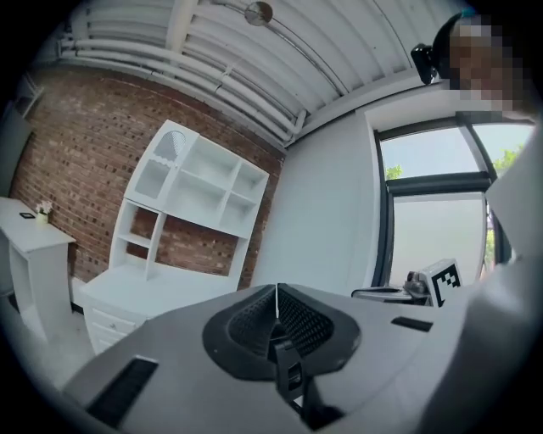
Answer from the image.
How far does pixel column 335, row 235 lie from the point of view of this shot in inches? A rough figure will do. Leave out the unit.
31
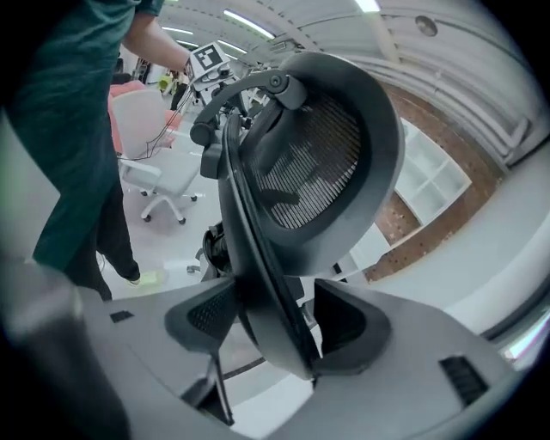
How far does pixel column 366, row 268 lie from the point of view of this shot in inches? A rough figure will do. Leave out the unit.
56
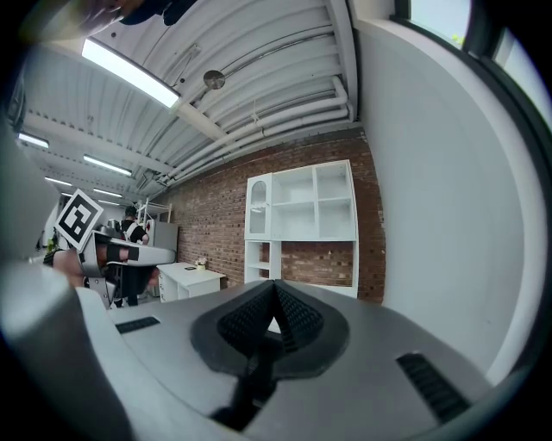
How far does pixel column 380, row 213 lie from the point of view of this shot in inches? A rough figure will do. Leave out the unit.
40
